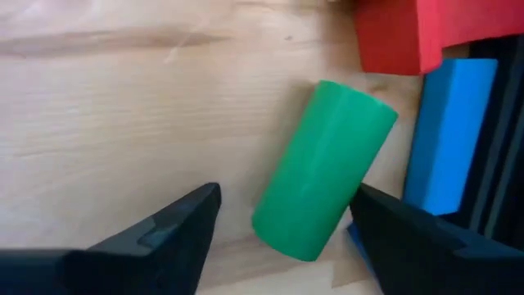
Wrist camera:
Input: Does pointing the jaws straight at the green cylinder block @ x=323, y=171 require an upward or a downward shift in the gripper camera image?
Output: up
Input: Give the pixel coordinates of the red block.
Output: x=405, y=33
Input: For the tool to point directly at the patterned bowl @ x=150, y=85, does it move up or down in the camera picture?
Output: I can't tell, because I don't see any patterned bowl.
